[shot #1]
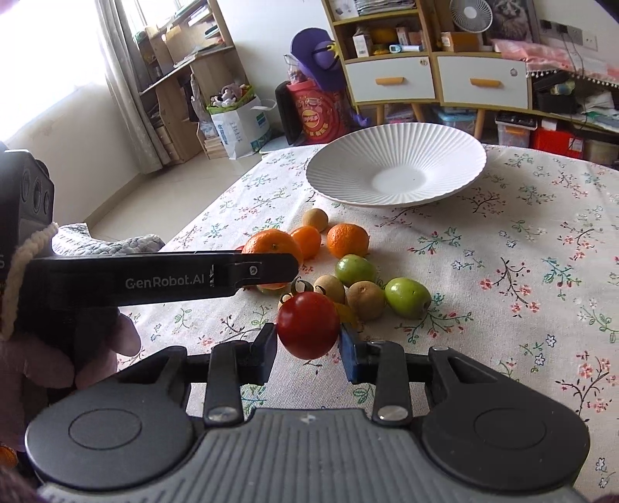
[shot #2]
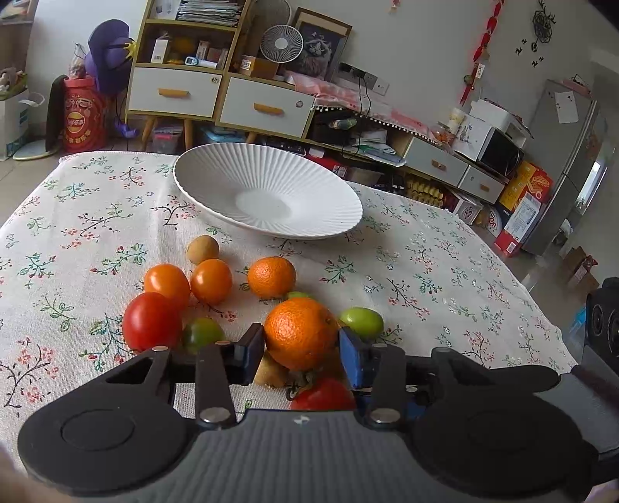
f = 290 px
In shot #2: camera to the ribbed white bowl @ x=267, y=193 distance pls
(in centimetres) 34.0 cm or so.
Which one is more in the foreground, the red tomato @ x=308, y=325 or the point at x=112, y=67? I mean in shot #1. Should be the red tomato @ x=308, y=325.
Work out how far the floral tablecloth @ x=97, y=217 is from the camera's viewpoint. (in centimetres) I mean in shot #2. I'd say 22.6 cm.
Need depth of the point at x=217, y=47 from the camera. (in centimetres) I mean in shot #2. Roughly 91.0 cm.
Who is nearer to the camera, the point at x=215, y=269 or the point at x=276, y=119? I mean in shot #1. The point at x=215, y=269.
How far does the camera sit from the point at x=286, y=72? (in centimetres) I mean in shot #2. It's roughly 105.7 cm from the lens.
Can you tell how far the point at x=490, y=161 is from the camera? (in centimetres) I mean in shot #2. Roughly 139.0 cm from the viewpoint.
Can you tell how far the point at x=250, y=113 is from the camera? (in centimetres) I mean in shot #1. Around 142.1 cm.
